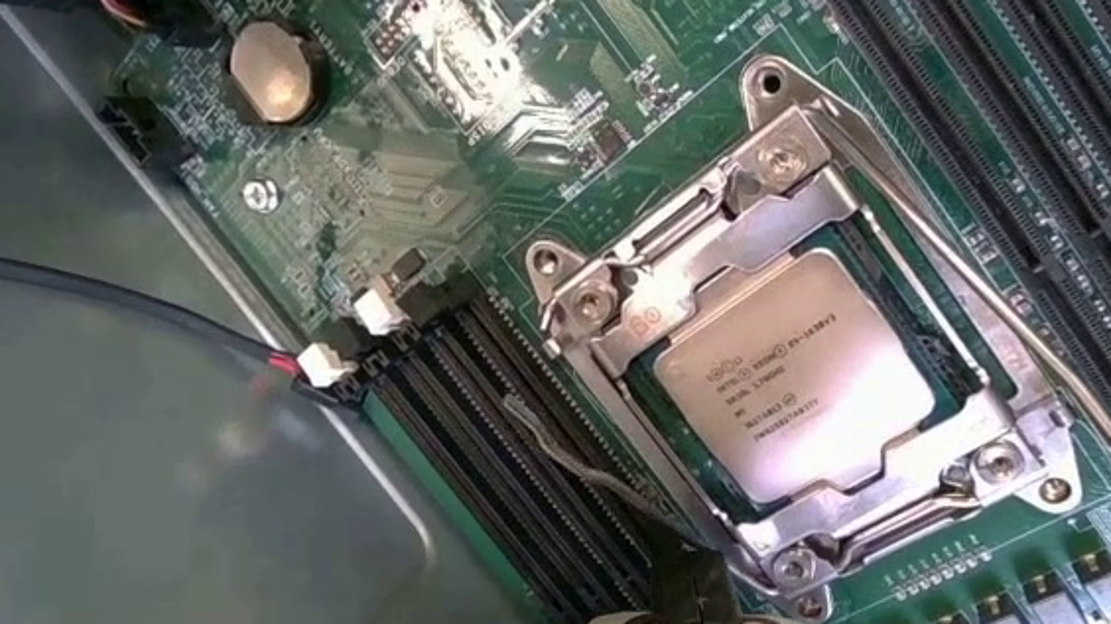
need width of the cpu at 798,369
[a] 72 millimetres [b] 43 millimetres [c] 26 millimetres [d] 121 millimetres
b
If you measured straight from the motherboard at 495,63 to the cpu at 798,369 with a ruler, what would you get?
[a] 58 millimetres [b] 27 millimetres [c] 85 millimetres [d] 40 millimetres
c
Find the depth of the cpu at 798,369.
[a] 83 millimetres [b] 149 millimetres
b
